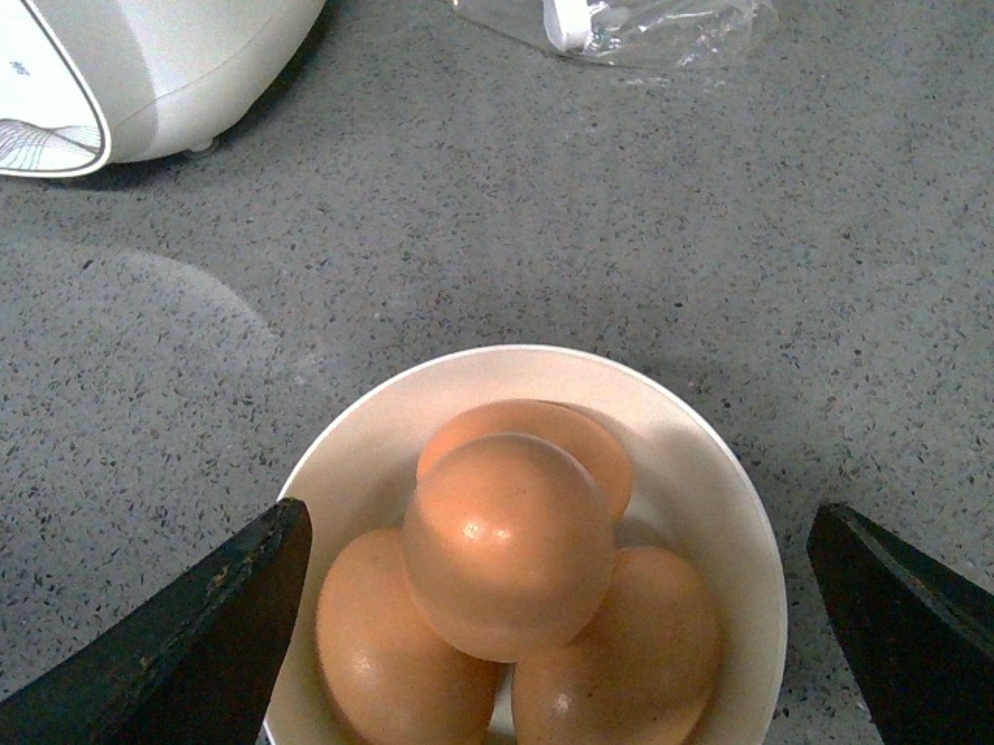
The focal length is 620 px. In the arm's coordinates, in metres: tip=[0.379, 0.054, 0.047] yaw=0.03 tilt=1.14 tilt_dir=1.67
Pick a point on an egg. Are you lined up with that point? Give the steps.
Egg: pixel (401, 689)
Going straight down, the gripper lands at: (549, 535)
Error right in the picture ~ -0.034 m
Error up in the picture ~ -0.018 m
Picture right, in the arm's axes = (cos(yaw), sin(yaw)) = (cos(0.03), sin(0.03)) = (1.000, 0.030)
Picture up, in the arm's axes = (-sin(yaw), cos(yaw)) = (-0.030, 1.000)
Move = error right * picture right + error up * picture up = -0.034 * (1.000, 0.030) + (-0.018) * (-0.030, 1.000) = (-0.033, -0.019) m
New position = tip + move = (0.379, 0.054) + (-0.033, -0.019) = (0.346, 0.035) m
Distance to move = sqrt((-0.033)**2 + (-0.019)**2) = 0.038 m
Lined up (within 0.02 m)? 0.038 >= 0.02, so no
